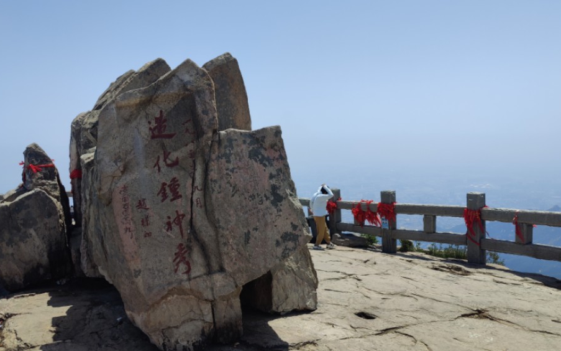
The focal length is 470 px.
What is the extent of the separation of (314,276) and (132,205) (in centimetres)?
244

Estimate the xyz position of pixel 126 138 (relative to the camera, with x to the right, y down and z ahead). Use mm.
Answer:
(-1413, -339, 4276)

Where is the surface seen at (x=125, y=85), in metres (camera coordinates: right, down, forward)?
(-1.81, -1.04, 5.43)

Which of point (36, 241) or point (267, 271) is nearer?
point (267, 271)

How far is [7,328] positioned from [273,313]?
274cm

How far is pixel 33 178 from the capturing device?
6484mm

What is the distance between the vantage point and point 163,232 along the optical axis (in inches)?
165

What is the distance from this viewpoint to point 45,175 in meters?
6.62

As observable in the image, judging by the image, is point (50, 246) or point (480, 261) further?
point (480, 261)

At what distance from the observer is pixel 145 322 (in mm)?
4085

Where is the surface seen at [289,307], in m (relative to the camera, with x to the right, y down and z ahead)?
(0.10, 1.49, 5.24)

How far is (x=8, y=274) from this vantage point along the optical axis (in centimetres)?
587

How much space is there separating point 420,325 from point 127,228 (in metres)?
3.22

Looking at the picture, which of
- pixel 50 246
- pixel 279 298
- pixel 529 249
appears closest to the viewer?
pixel 279 298

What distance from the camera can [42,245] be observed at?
606cm

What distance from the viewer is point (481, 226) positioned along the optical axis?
26.1ft

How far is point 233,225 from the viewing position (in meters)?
4.31

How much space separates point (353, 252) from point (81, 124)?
525 centimetres

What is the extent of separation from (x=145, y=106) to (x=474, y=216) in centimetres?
594

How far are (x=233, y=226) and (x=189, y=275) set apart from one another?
59cm

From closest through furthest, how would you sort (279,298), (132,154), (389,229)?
(132,154) < (279,298) < (389,229)

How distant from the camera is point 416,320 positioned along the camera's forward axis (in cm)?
517

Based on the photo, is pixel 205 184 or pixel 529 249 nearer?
pixel 205 184
